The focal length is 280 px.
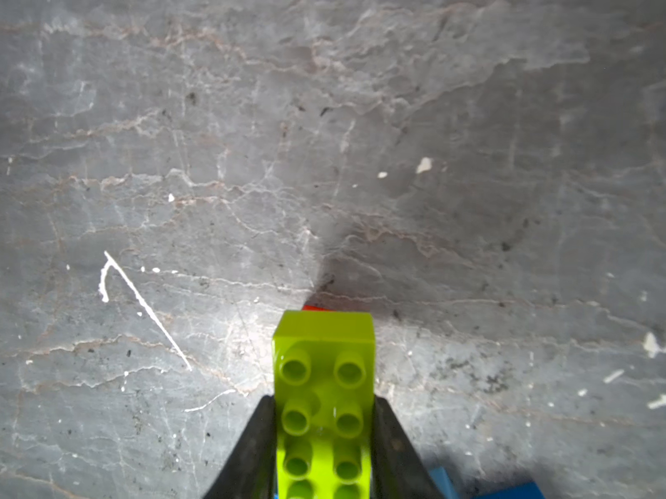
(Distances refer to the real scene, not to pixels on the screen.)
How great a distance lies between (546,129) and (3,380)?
0.298m

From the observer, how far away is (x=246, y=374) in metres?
0.138

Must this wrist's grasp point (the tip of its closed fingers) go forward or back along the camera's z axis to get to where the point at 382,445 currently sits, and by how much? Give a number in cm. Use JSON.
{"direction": "back", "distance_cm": 2.1}

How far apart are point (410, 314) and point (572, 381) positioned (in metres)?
0.072

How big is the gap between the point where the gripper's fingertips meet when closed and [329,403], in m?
0.011

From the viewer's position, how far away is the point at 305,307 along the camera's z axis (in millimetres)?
128

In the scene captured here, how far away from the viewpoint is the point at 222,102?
0.381 feet

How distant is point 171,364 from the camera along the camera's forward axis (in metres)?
0.142

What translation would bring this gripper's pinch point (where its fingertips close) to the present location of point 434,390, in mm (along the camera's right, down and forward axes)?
(46, 9, 32)

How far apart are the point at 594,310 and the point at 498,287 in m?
0.037

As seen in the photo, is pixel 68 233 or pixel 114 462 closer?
pixel 68 233

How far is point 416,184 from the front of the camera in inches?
4.42

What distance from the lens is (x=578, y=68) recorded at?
99mm

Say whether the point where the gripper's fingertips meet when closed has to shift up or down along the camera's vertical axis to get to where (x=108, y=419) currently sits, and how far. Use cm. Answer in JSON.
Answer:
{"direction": "down", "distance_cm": 3.8}

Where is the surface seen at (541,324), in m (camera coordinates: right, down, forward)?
(0.086, 0.029, 0.116)

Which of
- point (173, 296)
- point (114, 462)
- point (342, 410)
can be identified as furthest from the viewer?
point (114, 462)

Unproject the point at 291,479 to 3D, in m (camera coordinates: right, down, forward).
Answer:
(-0.014, 0.069, 0.090)

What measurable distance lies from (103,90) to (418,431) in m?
0.202

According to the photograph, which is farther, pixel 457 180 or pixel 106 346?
pixel 106 346

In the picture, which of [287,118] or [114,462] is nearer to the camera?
[287,118]

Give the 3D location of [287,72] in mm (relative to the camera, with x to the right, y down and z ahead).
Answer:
(-18, -66, 111)

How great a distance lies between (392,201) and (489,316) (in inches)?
2.40

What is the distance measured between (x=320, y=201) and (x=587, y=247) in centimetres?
10.5

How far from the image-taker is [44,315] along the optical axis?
0.148m

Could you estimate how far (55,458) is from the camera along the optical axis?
6.52 inches

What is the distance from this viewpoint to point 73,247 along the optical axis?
0.138m

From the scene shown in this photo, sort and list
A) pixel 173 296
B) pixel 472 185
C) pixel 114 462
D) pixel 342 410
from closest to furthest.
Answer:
pixel 342 410 → pixel 472 185 → pixel 173 296 → pixel 114 462
